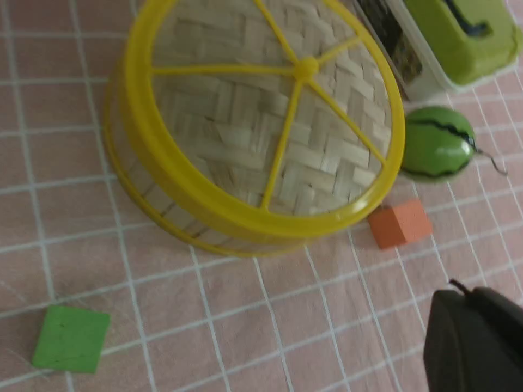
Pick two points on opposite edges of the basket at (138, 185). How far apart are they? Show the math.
Real size ≈ 22.5 cm
Opposite edges: (102, 128), (405, 128)
Size in the image = 405 - 102 = 303 px
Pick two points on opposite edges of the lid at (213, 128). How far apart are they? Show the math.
Real size ≈ 22.4 cm
Opposite edges: (103, 128), (405, 128)
Size in the image = 405 - 103 = 302 px
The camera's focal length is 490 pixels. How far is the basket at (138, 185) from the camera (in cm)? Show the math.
Depth = focal length × real size / size in the image = 490 × 22.5 / 303 = 36.4 cm
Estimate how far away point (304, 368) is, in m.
0.37
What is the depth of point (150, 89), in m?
0.30
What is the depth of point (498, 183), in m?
0.57
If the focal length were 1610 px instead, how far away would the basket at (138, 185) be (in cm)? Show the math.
Depth = focal length × real size / size in the image = 1610 × 22.5 / 303 = 119.6 cm
